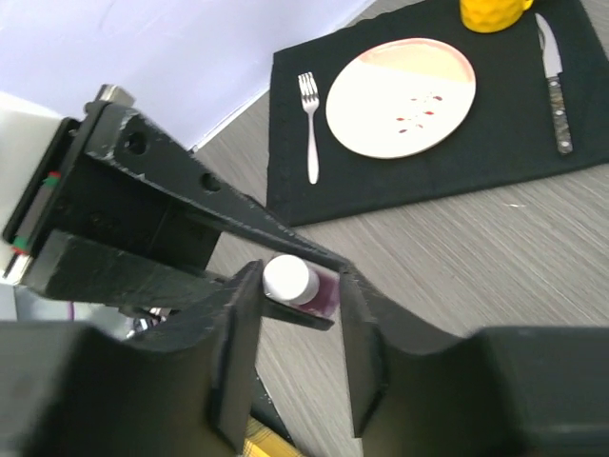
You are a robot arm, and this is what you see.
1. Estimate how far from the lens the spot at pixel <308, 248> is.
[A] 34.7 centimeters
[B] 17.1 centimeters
B
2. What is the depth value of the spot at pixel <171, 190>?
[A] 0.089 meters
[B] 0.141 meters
B
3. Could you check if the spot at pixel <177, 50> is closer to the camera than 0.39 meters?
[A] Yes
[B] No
B
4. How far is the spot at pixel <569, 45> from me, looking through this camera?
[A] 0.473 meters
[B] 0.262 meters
A
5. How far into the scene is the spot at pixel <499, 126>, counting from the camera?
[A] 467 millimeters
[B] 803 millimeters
A
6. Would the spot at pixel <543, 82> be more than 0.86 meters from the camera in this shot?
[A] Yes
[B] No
B
